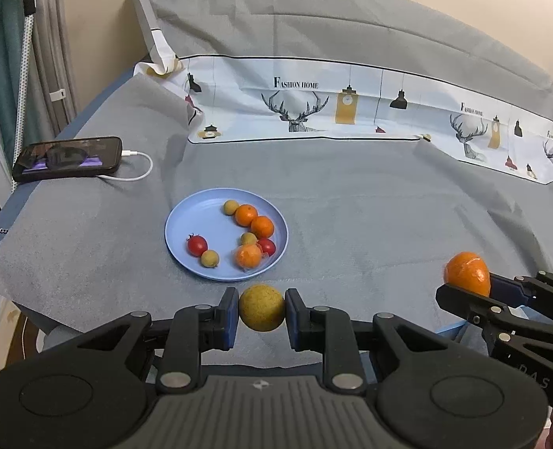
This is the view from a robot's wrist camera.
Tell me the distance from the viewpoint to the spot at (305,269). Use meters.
0.456 meters
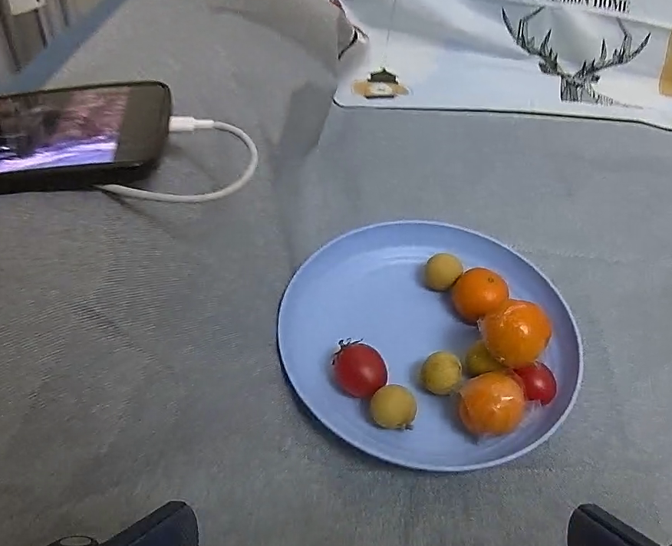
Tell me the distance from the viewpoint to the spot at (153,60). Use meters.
0.329 meters
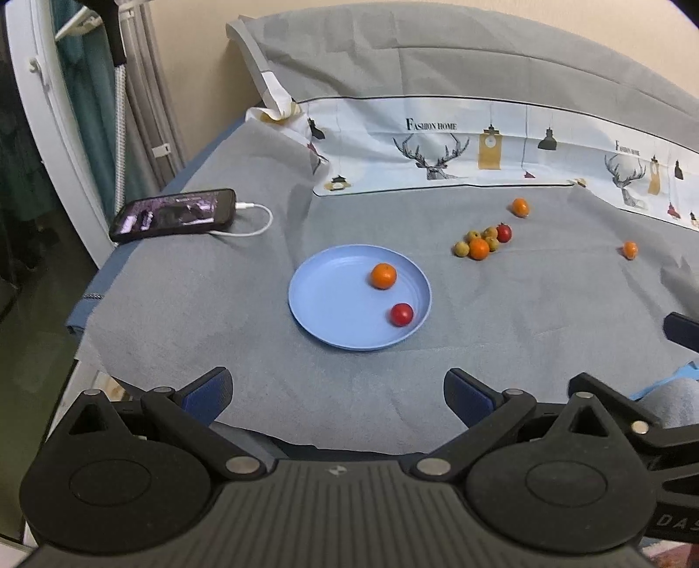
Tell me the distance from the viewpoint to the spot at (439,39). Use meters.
0.545 meters
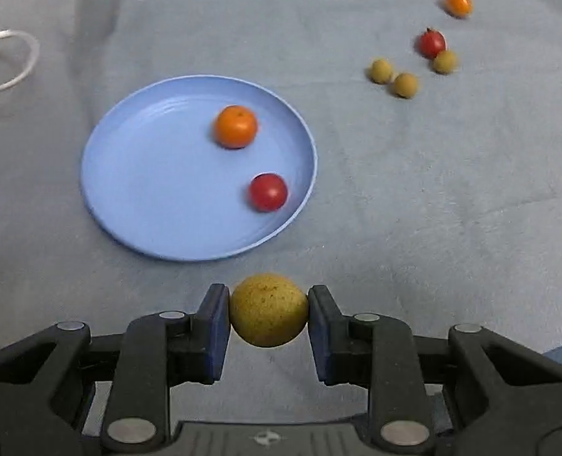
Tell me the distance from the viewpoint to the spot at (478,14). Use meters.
0.541 meters
